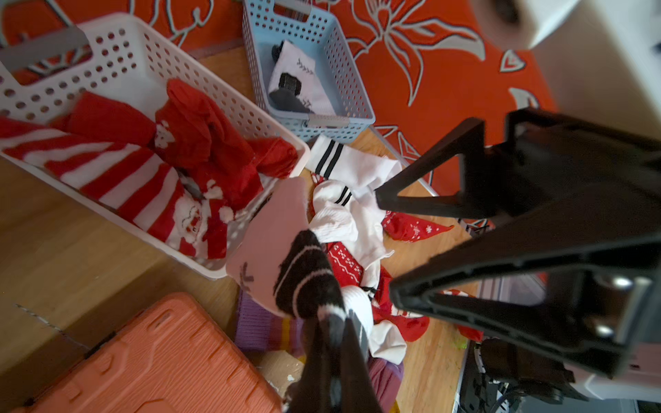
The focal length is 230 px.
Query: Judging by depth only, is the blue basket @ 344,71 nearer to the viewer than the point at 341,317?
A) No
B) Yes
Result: A)
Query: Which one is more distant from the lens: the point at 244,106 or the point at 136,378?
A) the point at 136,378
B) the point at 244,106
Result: B)
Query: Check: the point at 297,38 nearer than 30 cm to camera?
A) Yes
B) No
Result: B)
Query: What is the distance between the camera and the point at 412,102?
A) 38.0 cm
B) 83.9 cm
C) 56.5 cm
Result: C)
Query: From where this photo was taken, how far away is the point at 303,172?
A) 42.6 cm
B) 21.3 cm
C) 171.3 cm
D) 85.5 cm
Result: A)
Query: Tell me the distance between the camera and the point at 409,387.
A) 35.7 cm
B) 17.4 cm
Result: A)
